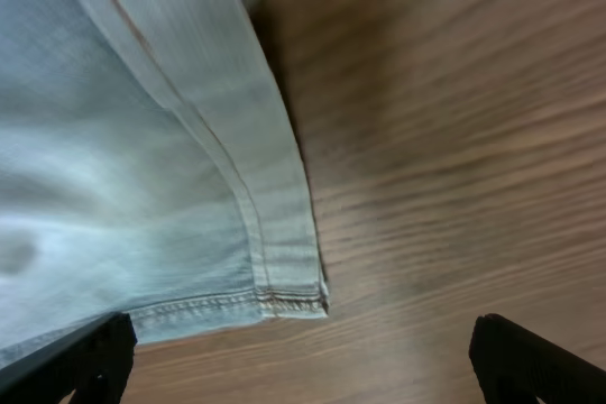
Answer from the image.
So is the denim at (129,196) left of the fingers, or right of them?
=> Left.
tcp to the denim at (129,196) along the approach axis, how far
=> Around 8.3 cm.
